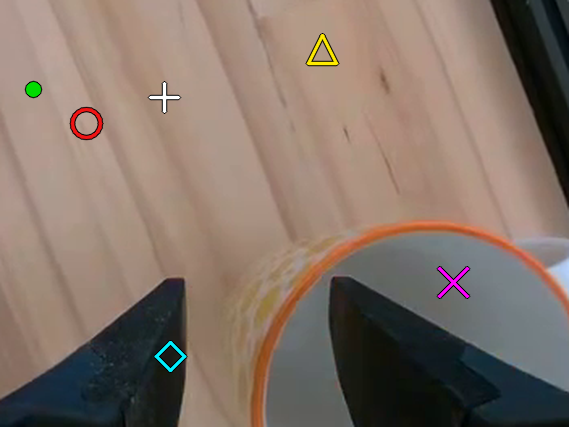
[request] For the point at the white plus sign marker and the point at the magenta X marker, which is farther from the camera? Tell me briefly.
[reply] The point at the white plus sign marker, by depth.
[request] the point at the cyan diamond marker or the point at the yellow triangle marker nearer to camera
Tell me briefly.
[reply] It looks like the point at the cyan diamond marker is nearer.
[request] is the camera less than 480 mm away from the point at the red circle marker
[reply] yep
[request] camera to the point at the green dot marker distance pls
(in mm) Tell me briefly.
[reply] Depth: 197 mm.
